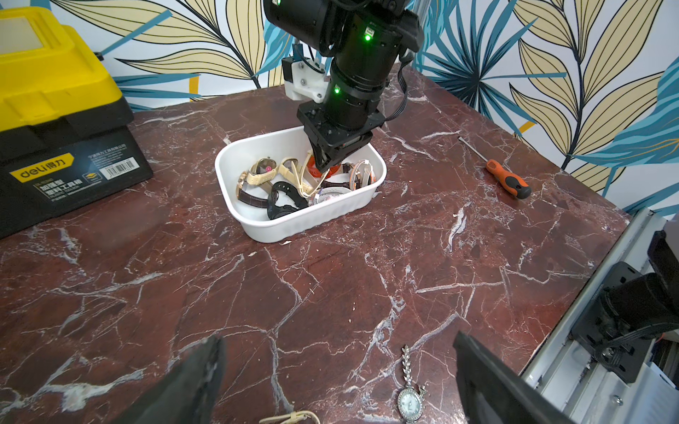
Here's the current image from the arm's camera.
> Determine the left-right offset of the round-faced silver watch at (411, 399) from the fingertips. [centimeters] Roughly is fine.
8 cm to the right
> How much should the hand move up or down, in its own frame, to line up with the round-faced silver watch at (411, 399), in centimeters? Roughly is fine.
20 cm down
> The round-faced silver watch at (411, 399): still ahead of the fingertips after they advance 10 cm in the direction they face? (Y/N)
N
